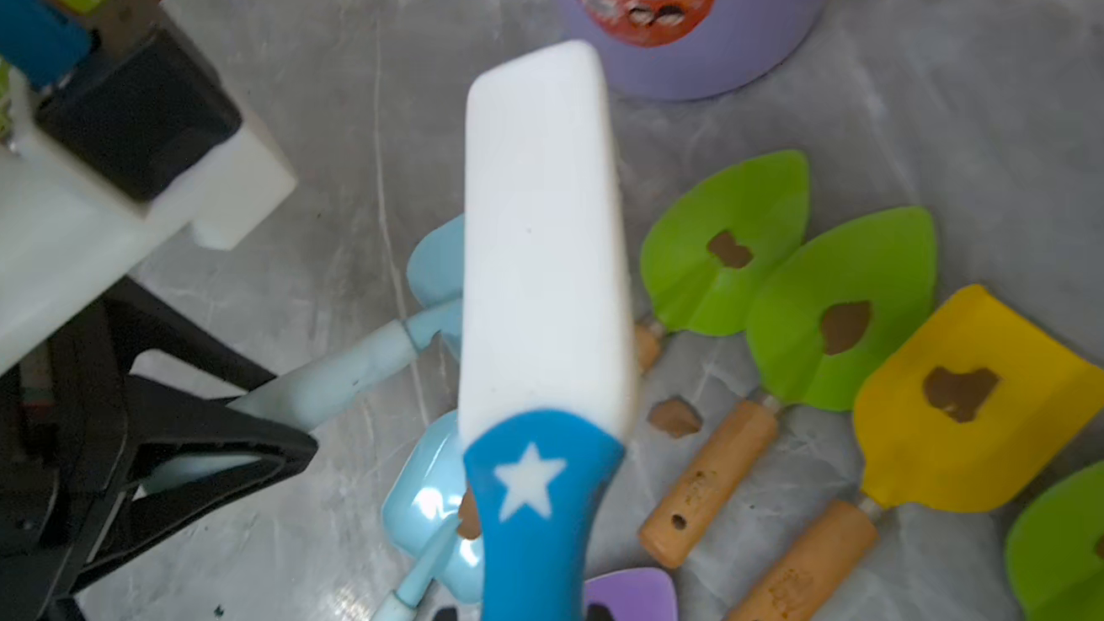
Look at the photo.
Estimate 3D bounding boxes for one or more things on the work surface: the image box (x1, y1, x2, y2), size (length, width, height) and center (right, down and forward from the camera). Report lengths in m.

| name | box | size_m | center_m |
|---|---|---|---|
| green toy shovel | [640, 207, 936, 568] | [0.193, 0.061, 0.035] | [0.107, 0.026, 0.275] |

